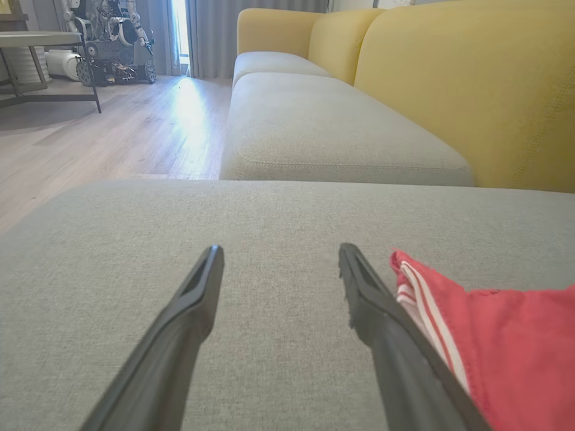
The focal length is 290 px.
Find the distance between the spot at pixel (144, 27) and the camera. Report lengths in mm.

2964 millimetres.

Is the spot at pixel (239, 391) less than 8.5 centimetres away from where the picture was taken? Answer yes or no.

No.

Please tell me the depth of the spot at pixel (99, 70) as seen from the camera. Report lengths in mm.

2631 millimetres.

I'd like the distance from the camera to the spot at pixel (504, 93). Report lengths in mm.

642 millimetres.

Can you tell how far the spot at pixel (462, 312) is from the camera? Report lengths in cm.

19.4 centimetres.

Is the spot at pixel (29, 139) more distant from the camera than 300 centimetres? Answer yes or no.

No.

